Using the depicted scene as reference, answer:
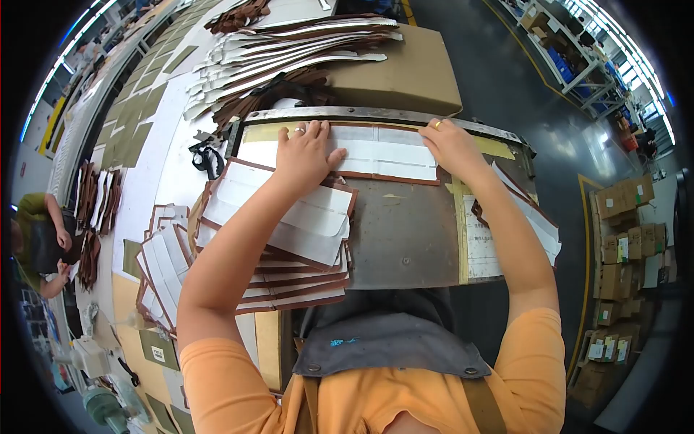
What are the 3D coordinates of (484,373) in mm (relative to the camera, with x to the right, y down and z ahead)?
(133, 150, 156)

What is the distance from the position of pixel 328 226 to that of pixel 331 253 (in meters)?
0.037

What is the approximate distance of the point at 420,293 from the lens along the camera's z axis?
1.625 feet

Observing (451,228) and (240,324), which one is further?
(240,324)

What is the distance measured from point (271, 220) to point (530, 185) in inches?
19.75

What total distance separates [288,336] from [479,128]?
25.58 inches

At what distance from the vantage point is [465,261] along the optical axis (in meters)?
0.330

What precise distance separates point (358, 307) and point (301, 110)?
0.420 metres

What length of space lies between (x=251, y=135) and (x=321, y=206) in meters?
0.206

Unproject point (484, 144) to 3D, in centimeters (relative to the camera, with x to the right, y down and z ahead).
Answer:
(26.7, -16.1, 36.8)

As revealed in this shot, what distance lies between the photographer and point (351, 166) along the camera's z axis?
0.343m

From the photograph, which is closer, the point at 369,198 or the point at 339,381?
the point at 339,381

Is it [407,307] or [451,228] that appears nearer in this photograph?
[451,228]

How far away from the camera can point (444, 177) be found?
0.352m

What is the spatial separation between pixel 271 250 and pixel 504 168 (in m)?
0.457

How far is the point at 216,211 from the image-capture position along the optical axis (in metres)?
0.306

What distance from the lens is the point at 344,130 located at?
35.6 centimetres

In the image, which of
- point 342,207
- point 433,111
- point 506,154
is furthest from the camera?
point 433,111

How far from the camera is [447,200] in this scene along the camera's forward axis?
0.346 m

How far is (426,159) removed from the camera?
35.6 cm

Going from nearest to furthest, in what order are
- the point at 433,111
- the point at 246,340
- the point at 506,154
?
the point at 506,154 < the point at 246,340 < the point at 433,111

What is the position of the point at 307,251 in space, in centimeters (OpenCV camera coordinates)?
(-6.2, 3.6, 30.3)

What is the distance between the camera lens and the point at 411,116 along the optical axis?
1.202 ft
